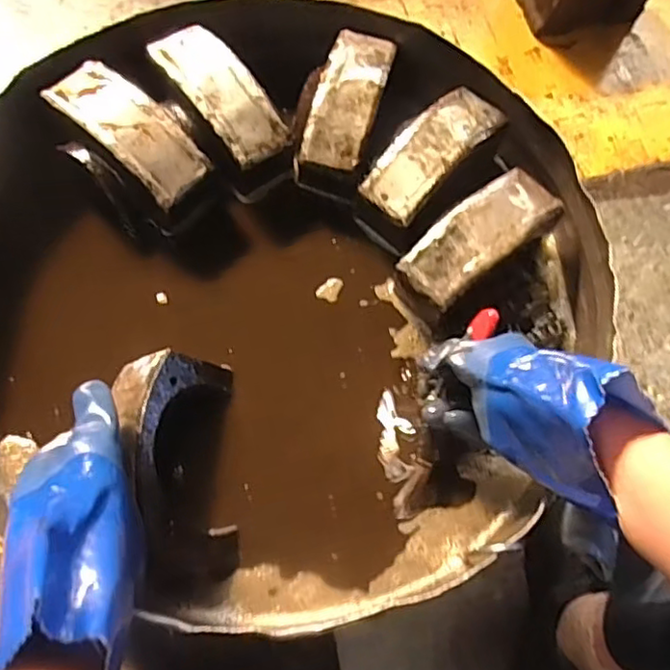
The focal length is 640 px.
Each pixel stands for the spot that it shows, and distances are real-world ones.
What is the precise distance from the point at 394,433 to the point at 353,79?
340mm

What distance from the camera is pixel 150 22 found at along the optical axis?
2.075 feet

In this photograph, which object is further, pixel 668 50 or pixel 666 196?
pixel 668 50

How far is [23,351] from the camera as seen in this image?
1.893 ft

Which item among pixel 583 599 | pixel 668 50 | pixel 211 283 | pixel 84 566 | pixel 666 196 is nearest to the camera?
pixel 84 566

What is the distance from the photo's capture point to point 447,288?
563mm

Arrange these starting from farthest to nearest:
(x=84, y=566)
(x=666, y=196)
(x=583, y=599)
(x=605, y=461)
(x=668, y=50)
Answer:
(x=668, y=50) > (x=666, y=196) > (x=583, y=599) > (x=605, y=461) > (x=84, y=566)

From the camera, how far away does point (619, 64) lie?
1269mm

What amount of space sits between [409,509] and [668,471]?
0.231 metres

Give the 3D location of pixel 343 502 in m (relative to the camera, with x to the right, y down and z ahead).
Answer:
(0.007, 0.142, 0.544)

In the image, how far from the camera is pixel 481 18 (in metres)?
1.271

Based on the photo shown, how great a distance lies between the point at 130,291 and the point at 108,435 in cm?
22.0

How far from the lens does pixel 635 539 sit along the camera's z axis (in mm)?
381

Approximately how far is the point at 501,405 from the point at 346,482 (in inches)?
6.44

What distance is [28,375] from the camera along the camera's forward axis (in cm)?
56.9

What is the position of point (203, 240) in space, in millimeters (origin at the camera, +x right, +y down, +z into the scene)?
(-129, -93, 625)

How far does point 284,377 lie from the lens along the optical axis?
57.8cm

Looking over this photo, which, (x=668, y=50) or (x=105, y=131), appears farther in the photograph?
(x=668, y=50)

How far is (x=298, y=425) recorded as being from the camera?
1.842 ft

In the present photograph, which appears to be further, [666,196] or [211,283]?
[666,196]

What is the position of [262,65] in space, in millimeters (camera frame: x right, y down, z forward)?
(-77, -287, 679)

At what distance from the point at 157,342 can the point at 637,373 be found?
2.414 ft

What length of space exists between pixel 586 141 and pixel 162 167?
86.7cm
